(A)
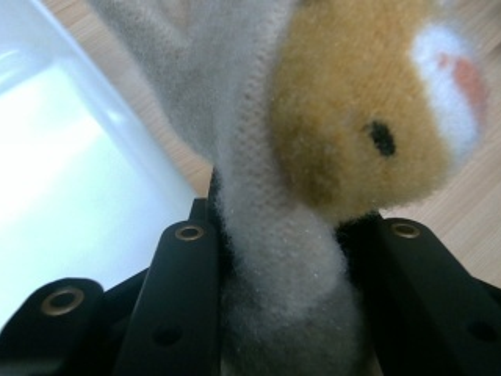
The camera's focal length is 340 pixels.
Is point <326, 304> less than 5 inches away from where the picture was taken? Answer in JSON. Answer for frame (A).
{"result": true}
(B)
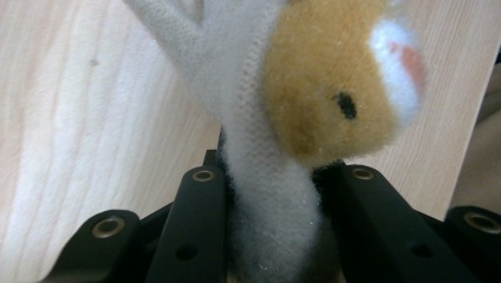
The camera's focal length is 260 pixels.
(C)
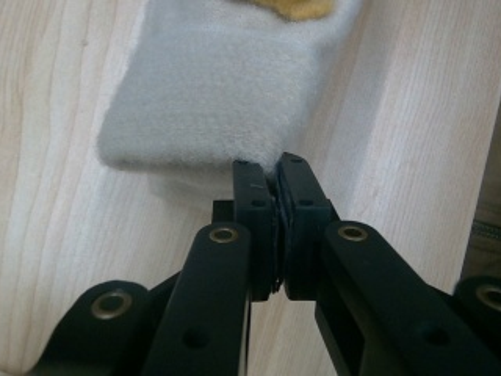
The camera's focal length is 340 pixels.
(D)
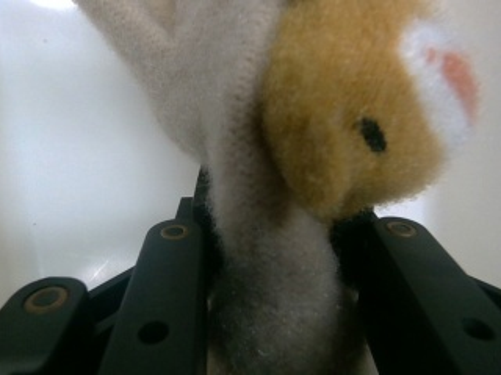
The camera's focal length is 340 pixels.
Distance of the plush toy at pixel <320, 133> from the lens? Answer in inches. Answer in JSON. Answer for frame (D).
{"result_in": 2.6}
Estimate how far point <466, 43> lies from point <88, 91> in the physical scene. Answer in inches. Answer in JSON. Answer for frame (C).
{"result_in": 8.5}
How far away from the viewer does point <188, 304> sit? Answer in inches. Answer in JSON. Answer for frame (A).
{"result_in": 2.3}
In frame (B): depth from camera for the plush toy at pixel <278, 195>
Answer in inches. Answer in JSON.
{"result_in": 2.9}
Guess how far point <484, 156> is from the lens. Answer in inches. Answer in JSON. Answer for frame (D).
{"result_in": 6.9}
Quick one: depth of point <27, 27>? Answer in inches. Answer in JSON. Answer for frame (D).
{"result_in": 4.6}
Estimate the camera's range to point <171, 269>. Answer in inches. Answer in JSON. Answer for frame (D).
{"result_in": 2.6}
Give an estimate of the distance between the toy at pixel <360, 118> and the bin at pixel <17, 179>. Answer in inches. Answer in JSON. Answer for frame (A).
{"result_in": 10.4}
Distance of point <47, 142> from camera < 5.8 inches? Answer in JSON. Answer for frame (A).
{"result": false}
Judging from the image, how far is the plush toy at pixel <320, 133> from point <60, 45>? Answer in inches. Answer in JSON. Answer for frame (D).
{"result_in": 4.2}
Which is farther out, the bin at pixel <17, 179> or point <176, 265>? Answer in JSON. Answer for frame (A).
{"result": "bin at pixel <17, 179>"}
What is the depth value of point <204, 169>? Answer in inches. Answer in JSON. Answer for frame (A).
{"result_in": 10.7}
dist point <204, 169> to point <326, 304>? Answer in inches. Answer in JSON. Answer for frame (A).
{"result_in": 8.2}
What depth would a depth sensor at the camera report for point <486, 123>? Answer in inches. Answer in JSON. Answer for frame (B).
{"result_in": 7.1}
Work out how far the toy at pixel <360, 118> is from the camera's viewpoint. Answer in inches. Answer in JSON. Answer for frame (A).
{"result_in": 2.5}
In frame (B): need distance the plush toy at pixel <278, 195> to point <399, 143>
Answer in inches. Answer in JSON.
{"result_in": 4.9}
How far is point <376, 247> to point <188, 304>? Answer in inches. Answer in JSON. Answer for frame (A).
{"result_in": 1.7}
